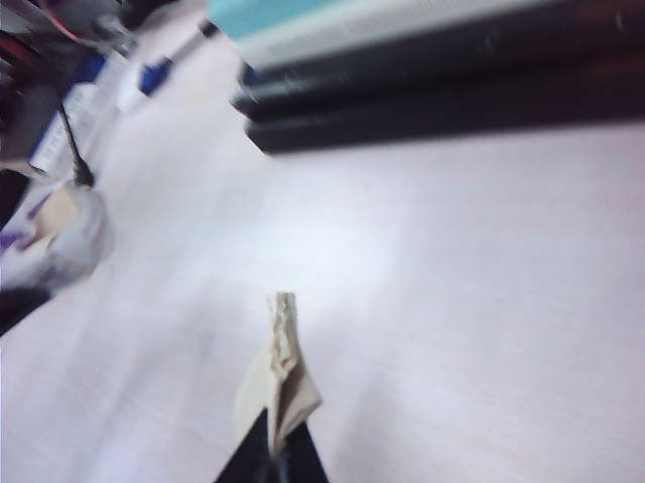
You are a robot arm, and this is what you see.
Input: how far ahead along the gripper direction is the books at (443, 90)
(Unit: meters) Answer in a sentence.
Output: To be level with the books at (443, 90), the gripper must still advance 0.177 meters.
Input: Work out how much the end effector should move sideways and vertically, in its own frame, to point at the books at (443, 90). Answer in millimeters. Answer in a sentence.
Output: To line the gripper up with the books at (443, 90) in its own frame, it should move 64 millimeters right and 25 millimeters up.
